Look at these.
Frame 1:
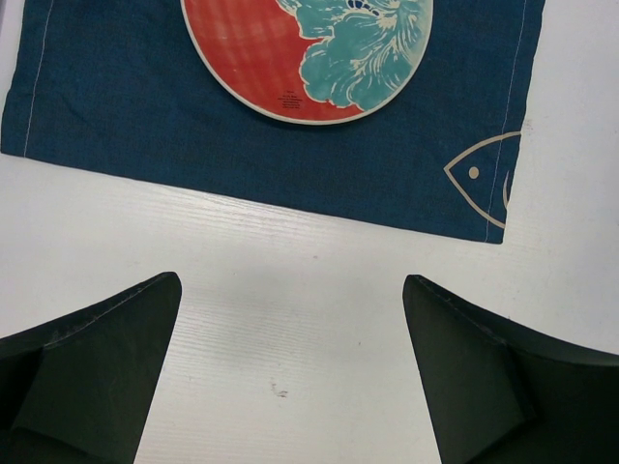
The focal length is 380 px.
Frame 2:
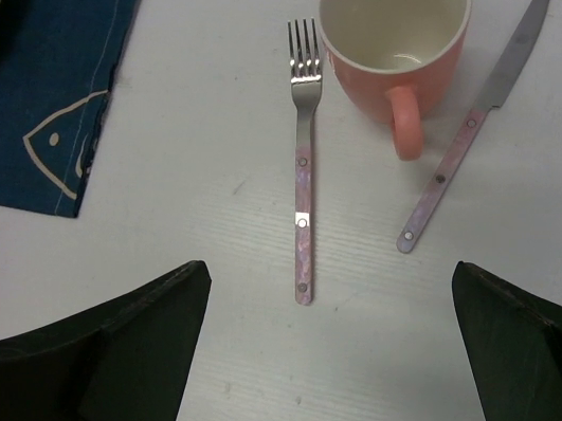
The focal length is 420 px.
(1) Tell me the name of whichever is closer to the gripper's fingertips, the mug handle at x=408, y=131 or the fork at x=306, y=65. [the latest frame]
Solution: mug handle
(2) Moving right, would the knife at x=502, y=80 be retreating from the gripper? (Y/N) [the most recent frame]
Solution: Y
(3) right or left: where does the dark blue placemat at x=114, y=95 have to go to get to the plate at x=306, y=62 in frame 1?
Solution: right
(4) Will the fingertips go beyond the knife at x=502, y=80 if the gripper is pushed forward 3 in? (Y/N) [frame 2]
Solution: N
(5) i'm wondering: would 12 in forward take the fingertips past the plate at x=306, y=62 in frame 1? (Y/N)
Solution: Y
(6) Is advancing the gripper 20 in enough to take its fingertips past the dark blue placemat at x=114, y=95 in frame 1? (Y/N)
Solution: Y
